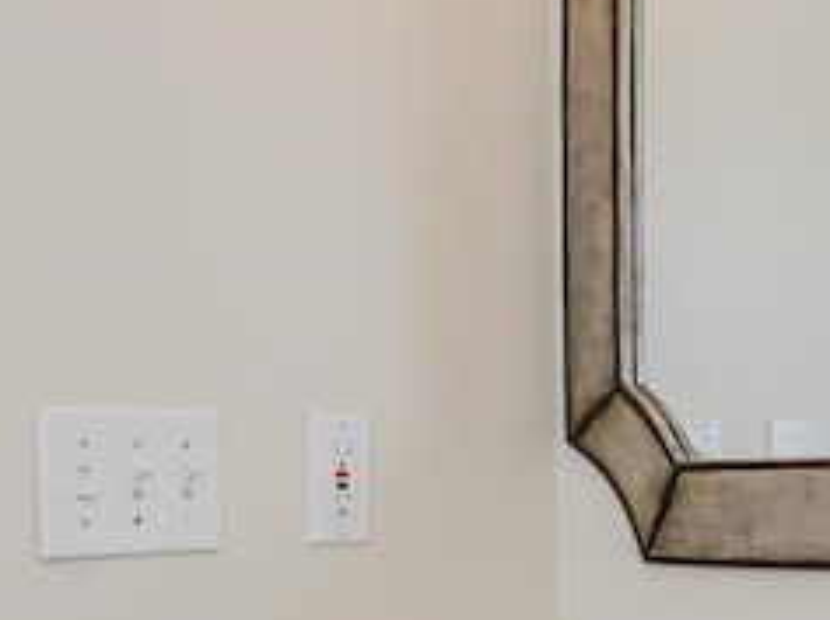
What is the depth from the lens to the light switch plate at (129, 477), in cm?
128.6
